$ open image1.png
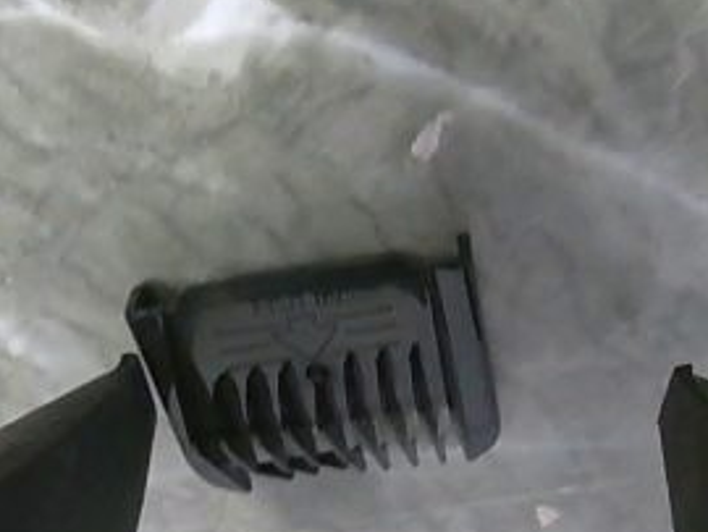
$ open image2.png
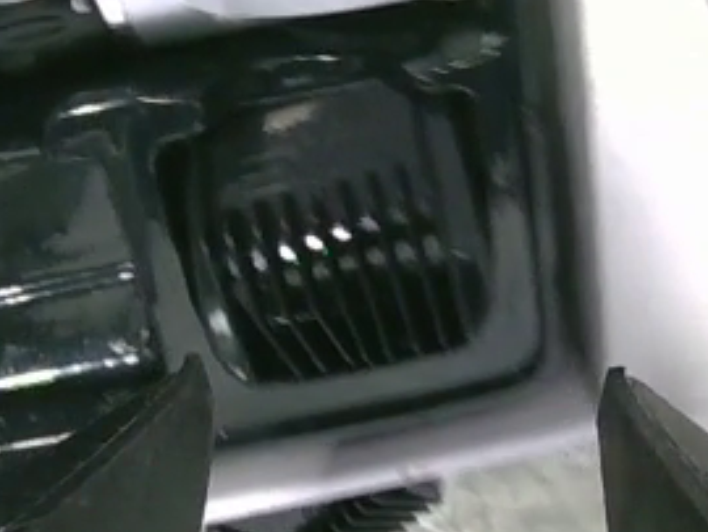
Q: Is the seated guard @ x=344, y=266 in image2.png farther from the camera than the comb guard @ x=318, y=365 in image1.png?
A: yes
